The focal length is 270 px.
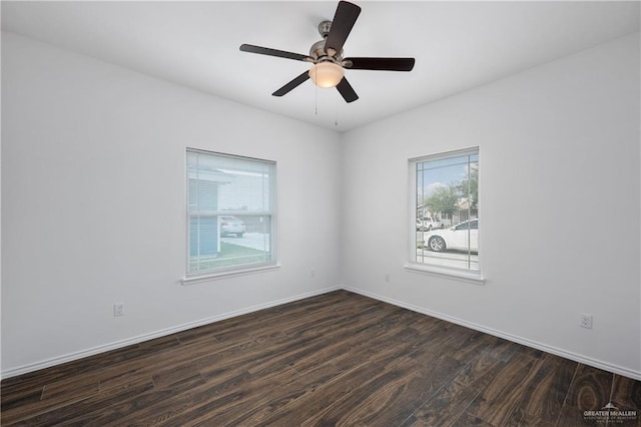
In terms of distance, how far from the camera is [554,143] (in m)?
2.56

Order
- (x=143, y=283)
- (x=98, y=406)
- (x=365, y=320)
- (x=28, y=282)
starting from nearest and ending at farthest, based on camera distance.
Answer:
(x=98, y=406) → (x=28, y=282) → (x=143, y=283) → (x=365, y=320)

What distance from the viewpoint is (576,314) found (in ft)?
8.04

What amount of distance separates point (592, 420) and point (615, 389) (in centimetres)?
57

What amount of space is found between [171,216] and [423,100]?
130 inches

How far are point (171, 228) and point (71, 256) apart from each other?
0.85 meters

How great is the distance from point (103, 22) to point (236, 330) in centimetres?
304

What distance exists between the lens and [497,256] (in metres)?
2.94

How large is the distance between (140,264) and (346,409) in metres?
2.38

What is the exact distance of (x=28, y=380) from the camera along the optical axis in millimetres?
2154

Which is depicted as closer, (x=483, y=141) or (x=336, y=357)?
(x=336, y=357)

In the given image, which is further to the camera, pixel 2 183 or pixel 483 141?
pixel 483 141

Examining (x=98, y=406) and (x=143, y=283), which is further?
(x=143, y=283)

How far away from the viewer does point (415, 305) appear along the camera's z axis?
369 cm

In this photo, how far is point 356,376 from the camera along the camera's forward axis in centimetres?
222

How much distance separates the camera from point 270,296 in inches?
152

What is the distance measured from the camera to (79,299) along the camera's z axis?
8.16 ft

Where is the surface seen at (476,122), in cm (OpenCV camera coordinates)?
(177, -103, 311)

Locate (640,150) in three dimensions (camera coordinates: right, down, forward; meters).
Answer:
(2.53, -0.49, 2.16)

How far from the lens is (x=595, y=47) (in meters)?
2.36

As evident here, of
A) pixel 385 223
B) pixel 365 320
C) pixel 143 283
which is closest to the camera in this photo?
pixel 143 283

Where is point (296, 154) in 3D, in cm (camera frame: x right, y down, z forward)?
(-36, -90, 419)

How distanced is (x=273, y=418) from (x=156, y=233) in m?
2.16
